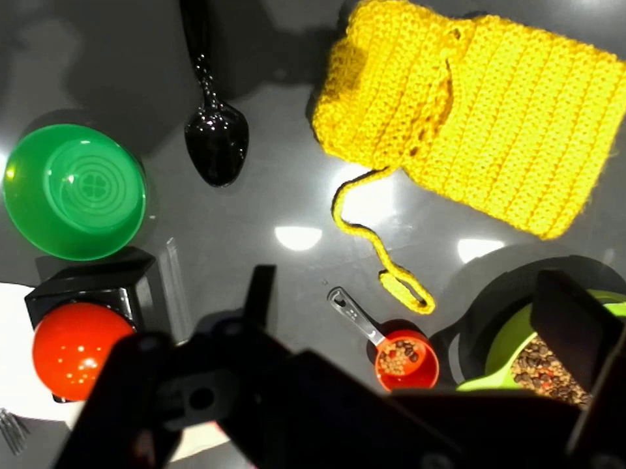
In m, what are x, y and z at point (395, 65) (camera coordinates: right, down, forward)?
(0.071, -0.145, 0.409)

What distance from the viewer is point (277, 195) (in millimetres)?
465

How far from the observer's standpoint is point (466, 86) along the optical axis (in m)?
0.420

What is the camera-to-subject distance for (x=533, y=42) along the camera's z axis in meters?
0.415

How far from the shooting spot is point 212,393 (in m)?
0.114

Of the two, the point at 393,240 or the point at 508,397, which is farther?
the point at 393,240

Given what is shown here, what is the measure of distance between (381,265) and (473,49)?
0.217 metres

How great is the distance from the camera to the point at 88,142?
17.45 inches

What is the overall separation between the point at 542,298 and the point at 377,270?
1.088 ft

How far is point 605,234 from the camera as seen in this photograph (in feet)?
1.577

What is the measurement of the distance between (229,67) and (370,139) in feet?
0.468

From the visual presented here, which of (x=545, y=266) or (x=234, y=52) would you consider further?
(x=545, y=266)

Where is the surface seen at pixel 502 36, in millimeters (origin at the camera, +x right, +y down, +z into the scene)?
(164, -172, 412)

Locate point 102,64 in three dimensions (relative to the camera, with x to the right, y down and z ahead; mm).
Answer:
(-187, -152, 430)

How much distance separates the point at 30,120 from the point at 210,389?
16.83 inches

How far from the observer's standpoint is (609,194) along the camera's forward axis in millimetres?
469

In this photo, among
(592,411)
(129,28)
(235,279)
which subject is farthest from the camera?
(235,279)

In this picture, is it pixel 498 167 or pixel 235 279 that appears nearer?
pixel 498 167

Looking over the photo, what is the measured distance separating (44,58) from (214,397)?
0.426 m

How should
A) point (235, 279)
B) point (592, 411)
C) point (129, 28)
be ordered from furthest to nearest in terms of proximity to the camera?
point (235, 279) > point (129, 28) > point (592, 411)

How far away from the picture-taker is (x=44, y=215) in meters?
0.446

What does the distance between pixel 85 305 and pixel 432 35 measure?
368 mm

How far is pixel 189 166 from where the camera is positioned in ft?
1.495
